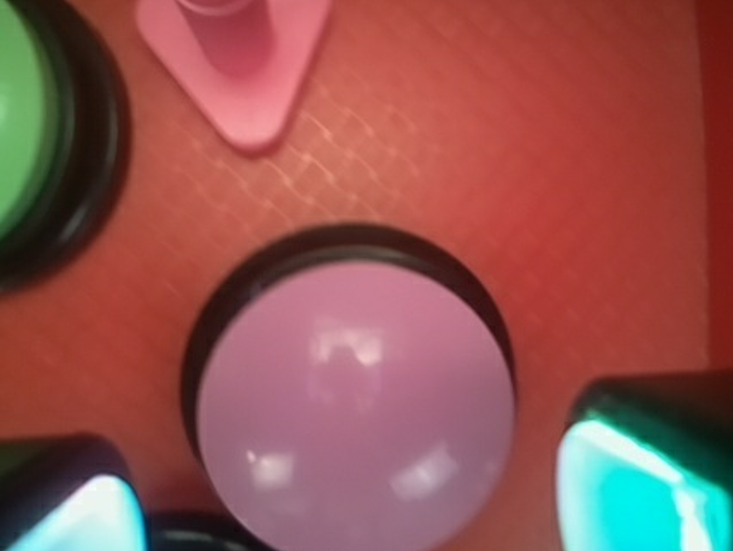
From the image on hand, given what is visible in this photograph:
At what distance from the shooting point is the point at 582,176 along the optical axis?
156mm

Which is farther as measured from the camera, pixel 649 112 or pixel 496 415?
pixel 649 112

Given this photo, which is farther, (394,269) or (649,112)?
(649,112)

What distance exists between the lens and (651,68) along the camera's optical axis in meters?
0.16

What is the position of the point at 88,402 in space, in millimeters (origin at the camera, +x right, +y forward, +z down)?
(-75, 150, 34)

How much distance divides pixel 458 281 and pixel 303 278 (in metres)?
0.04

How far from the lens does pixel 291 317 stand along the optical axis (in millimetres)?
120

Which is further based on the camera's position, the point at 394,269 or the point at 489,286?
the point at 489,286

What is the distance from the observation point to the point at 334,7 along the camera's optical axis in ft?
0.48

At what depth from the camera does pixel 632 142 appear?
15.7cm

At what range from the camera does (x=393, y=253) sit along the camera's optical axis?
128mm

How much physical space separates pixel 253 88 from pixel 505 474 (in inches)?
4.88

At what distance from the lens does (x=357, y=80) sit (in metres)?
0.15

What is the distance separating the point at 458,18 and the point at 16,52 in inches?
4.23

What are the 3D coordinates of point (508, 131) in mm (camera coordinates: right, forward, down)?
(39, 153, -39)

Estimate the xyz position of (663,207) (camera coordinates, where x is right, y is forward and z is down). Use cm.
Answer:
(8.4, 15.9, -1.9)

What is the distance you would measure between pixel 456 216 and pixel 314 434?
6.9 centimetres

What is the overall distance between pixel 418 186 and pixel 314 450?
0.07m

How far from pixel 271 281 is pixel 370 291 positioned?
0.072 ft

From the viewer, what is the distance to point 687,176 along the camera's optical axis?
15.9 cm

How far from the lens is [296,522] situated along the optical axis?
124mm
